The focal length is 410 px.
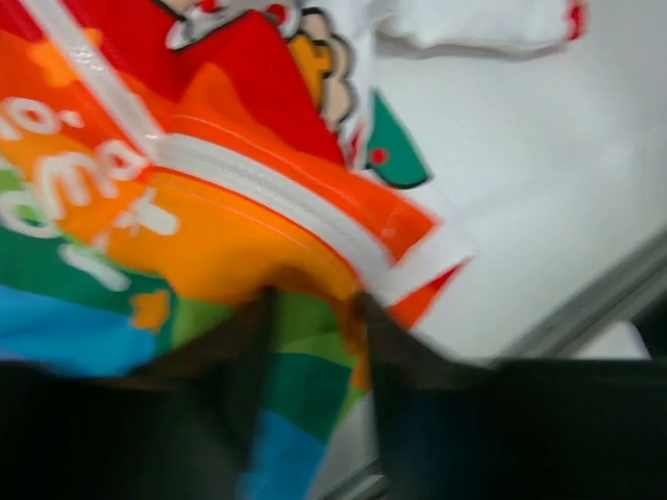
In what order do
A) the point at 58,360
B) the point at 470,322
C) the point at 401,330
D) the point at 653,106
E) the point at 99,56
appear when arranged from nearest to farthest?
the point at 401,330
the point at 58,360
the point at 99,56
the point at 470,322
the point at 653,106

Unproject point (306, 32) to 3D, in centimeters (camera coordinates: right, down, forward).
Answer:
(-1.4, -11.4, 21.0)

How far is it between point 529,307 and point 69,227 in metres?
0.27

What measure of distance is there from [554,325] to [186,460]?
11.09 inches

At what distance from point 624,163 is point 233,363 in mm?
379

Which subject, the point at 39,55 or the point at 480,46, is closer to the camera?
the point at 39,55

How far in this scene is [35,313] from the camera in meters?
0.16

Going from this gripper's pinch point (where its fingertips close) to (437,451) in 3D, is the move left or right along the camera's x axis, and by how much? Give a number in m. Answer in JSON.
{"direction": "right", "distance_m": 0.020}

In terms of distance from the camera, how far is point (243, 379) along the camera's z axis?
9.8 cm

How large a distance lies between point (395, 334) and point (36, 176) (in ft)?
0.55

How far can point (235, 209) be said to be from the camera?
13.2 cm

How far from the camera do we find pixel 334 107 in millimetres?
218

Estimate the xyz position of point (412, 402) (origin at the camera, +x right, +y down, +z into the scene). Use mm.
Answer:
(10, 19, 52)

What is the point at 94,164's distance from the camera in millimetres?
187

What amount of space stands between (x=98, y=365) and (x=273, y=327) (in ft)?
0.29

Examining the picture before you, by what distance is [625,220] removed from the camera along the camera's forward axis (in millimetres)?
329

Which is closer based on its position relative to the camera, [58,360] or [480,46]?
[58,360]

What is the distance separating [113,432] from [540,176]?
320mm

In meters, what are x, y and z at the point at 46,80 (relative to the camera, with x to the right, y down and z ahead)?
(-0.131, -0.079, 0.184)

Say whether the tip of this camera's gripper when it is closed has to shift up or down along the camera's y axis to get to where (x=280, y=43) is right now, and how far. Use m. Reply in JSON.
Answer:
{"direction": "up", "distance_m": 0.123}

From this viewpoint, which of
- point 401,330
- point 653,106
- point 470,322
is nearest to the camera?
point 401,330

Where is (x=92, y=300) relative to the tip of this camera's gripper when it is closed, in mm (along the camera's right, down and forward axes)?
(-96, 3, 22)

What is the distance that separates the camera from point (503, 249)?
27.8 centimetres

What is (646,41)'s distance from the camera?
385mm

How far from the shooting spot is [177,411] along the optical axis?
58 millimetres

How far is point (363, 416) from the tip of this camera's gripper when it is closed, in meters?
0.10

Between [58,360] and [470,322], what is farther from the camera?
[470,322]
